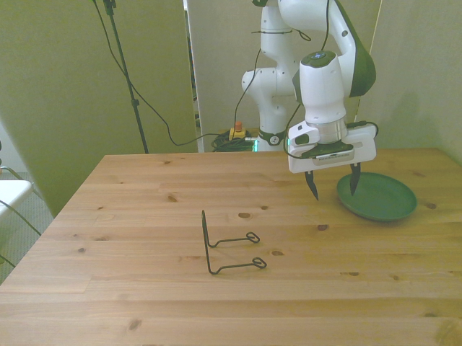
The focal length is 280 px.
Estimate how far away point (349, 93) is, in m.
0.643
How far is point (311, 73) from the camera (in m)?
0.554
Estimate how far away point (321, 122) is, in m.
0.594
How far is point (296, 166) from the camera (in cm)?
68.2
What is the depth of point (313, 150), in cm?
65.8
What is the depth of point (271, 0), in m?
0.836
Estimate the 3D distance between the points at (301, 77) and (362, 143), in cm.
20.7
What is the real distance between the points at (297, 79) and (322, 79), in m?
0.097
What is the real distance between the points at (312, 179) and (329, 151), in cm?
8.6
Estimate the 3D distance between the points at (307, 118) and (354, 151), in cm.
13.6
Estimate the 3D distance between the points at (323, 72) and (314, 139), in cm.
14.1
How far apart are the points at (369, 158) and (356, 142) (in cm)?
5.1
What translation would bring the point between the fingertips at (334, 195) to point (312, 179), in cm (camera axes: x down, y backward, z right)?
-4.3, 2.9, -6.6
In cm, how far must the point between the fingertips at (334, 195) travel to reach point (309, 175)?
9.7
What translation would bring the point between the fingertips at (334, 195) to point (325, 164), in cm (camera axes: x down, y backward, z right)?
-7.8, 6.2, -4.5
